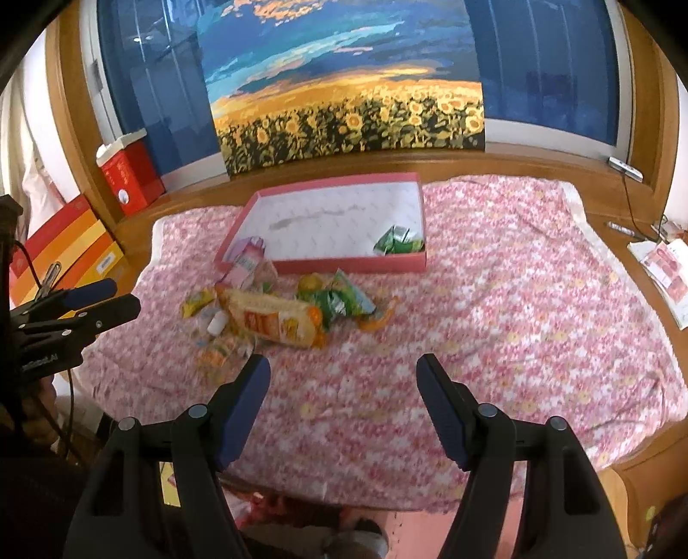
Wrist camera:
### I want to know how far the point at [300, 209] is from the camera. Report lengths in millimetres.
Estimated at 415 millimeters.

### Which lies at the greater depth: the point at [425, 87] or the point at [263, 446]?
The point at [425, 87] is deeper.

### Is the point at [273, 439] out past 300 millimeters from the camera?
no

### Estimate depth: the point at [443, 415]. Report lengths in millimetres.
That's 79 millimeters.

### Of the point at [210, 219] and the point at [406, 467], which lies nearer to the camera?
The point at [406, 467] is nearer.

